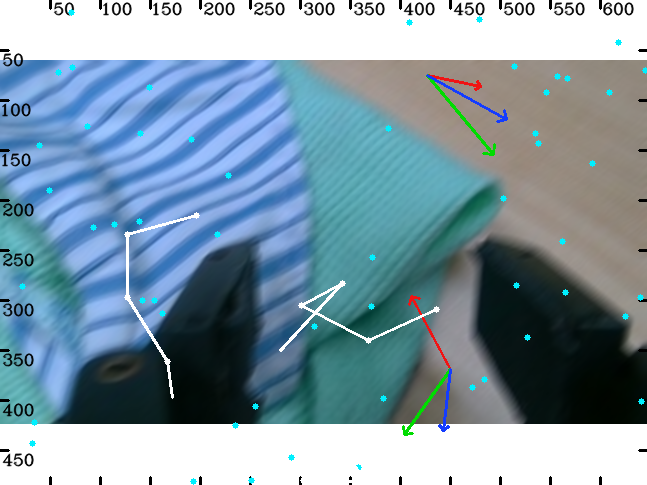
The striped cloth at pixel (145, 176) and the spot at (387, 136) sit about 0.061 metres from each other.
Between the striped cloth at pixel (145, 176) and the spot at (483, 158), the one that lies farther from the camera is the spot at (483, 158).
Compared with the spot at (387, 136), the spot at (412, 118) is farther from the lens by 0.043 metres.
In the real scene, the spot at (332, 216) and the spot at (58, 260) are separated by 0.059 metres, point to point.
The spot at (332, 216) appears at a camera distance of 0.110 metres.
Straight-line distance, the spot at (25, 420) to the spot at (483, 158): 0.139 metres.
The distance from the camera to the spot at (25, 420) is 0.095 metres.
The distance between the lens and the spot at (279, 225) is 0.108 metres.
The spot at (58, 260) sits 0.102 metres from the camera.
